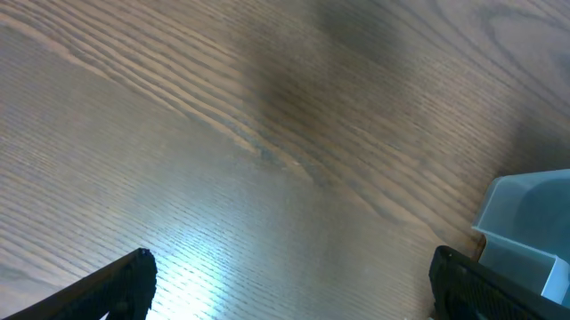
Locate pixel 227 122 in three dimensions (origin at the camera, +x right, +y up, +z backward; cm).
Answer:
(-5.9, 3.8, -28.4)

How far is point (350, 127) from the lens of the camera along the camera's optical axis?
29.7cm

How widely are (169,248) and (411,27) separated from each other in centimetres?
33.6

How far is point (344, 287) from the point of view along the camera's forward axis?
0.289 metres

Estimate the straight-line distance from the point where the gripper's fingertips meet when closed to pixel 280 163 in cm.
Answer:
19.5

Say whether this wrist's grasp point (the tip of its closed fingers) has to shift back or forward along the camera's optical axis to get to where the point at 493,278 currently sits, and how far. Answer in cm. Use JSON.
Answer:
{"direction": "back", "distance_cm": 2.4}

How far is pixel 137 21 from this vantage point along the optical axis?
27.8 centimetres

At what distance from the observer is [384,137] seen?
30.0cm

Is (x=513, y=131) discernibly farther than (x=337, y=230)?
Yes

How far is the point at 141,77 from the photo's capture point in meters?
0.276

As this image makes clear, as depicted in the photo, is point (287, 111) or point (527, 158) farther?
point (527, 158)

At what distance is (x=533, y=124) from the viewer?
32.0cm

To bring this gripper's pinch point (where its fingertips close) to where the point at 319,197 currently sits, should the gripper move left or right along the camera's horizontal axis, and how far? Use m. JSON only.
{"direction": "right", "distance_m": 0.033}

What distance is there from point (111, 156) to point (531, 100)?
44.6cm

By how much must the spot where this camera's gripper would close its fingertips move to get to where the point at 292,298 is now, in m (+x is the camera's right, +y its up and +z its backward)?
(0.006, -0.102, -0.188)

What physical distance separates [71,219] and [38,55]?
15.6 cm

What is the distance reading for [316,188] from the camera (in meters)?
0.290

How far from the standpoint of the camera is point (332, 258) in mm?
289

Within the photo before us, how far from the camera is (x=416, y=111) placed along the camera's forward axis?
305mm

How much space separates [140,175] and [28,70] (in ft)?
0.462

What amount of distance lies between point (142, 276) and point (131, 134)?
22.0cm

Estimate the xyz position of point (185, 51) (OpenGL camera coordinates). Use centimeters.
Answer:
(-10.0, 10.8, -28.2)

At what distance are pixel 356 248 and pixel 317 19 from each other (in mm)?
239

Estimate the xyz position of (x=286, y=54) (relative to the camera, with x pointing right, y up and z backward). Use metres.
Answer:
(-0.001, 0.108, -0.293)
